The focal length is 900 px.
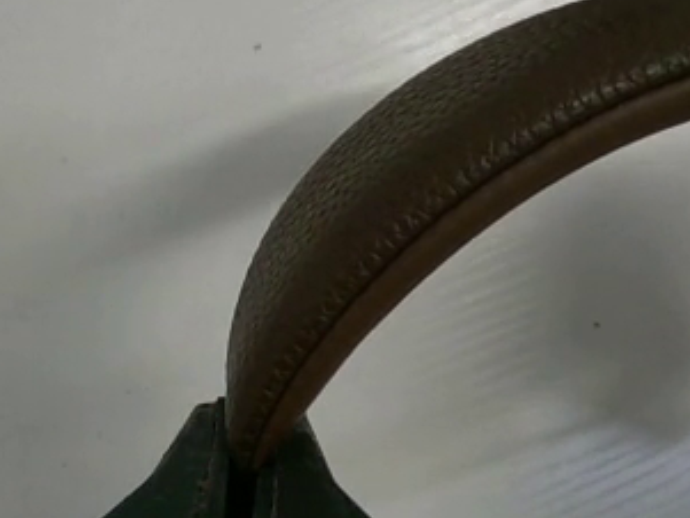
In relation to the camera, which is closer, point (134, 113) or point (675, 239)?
point (134, 113)

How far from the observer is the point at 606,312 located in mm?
254

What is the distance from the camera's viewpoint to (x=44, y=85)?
23.1 centimetres

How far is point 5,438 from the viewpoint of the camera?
23.9 cm

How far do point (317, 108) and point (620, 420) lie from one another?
12.3cm

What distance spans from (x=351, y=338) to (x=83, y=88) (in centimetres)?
15.3

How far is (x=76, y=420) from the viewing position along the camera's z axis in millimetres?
241

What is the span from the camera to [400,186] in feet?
0.341

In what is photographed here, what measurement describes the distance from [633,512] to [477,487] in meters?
0.047

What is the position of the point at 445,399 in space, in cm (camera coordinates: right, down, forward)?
(2.8, 4.0, 25.2)

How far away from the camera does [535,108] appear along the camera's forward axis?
10.2 cm

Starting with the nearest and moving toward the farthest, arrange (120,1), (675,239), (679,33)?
(679,33), (120,1), (675,239)

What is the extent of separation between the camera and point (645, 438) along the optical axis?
25.9 centimetres

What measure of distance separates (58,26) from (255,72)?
0.052 metres

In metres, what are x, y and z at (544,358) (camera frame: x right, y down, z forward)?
(0.056, 0.028, 0.254)

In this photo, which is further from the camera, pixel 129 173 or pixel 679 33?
pixel 129 173

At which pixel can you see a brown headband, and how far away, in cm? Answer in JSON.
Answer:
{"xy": [519, 106], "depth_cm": 10.3}

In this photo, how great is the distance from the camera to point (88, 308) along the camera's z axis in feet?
0.780
